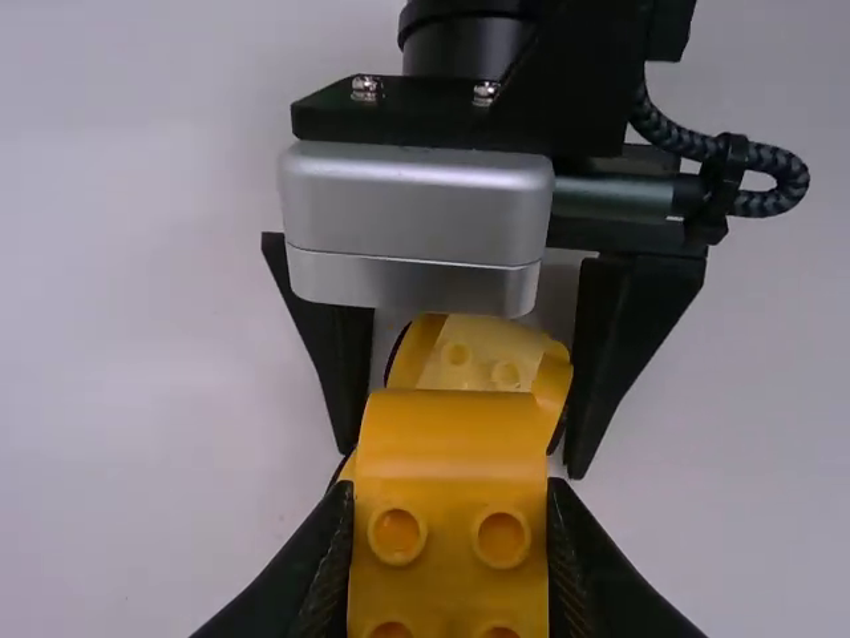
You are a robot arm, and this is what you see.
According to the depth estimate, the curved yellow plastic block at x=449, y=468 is 3 in from the camera.
